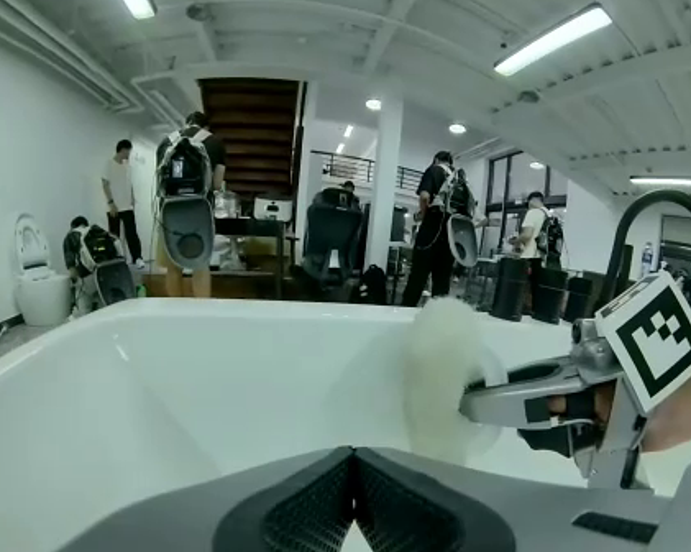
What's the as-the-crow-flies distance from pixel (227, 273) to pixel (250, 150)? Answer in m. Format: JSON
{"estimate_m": 2.17}
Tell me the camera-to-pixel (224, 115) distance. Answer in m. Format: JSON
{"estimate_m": 2.94}
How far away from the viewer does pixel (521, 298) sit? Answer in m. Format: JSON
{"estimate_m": 0.30}
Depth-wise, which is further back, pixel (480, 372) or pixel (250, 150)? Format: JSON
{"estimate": "pixel (250, 150)"}
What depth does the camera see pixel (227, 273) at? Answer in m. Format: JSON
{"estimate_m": 2.36}
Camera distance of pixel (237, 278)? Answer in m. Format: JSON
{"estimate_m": 2.39}
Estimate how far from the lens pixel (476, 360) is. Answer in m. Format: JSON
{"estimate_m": 0.20}
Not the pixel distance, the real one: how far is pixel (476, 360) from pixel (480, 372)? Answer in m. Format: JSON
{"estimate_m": 0.01}
